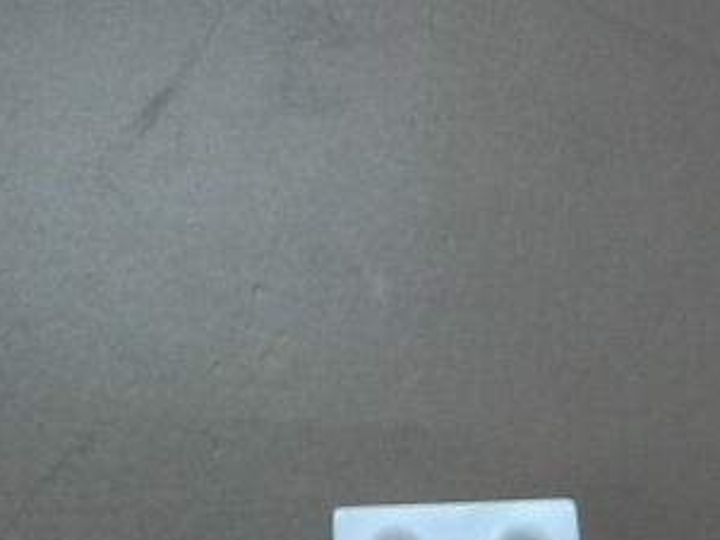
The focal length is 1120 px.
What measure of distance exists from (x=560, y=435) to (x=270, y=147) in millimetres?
72

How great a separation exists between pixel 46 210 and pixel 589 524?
0.107m

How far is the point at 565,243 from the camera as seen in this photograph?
18.4 centimetres

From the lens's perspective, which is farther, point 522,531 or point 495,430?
point 495,430

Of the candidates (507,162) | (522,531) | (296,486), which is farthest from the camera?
(507,162)

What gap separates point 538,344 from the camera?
0.578 feet

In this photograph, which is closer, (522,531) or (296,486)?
(522,531)

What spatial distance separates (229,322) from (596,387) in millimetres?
60

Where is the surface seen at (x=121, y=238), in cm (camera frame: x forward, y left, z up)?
(19.4, 4.1, 0.5)

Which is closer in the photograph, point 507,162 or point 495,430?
point 495,430

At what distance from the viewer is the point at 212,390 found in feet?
0.588

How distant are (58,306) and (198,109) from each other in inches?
1.72

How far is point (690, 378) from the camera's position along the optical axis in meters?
0.171

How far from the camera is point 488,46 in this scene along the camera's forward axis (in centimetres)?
20.3

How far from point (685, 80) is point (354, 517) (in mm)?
100

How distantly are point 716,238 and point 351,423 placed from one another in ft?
0.218

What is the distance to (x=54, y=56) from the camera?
21.3 centimetres

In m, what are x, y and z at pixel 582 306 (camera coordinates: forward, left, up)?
(0.178, -0.036, -0.006)

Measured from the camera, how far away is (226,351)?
182 millimetres

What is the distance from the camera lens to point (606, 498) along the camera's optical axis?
164 millimetres

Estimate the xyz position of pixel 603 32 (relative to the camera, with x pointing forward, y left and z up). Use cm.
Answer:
(20.1, -4.4, 4.3)

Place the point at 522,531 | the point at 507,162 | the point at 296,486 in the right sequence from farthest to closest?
the point at 507,162
the point at 296,486
the point at 522,531

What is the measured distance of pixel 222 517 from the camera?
0.170m
